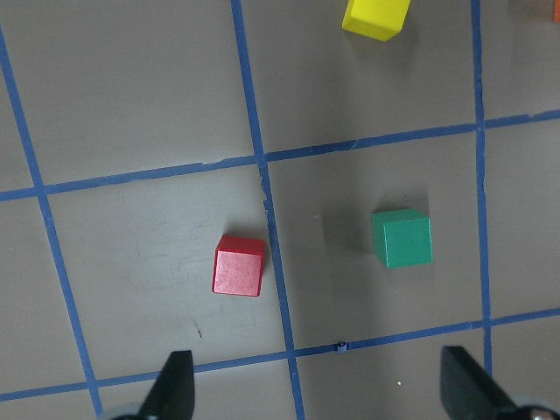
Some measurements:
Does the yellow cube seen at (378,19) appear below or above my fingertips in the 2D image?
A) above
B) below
A
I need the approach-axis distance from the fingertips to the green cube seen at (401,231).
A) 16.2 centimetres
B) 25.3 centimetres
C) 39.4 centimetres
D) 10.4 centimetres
B
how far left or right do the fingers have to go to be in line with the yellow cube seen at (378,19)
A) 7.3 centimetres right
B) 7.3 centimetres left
A
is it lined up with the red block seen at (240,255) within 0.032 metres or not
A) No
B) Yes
A
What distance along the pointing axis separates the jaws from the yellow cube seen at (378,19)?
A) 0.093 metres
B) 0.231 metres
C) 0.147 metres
B
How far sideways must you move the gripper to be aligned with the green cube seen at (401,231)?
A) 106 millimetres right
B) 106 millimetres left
A
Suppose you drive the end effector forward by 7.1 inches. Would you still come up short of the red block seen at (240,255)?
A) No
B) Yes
B
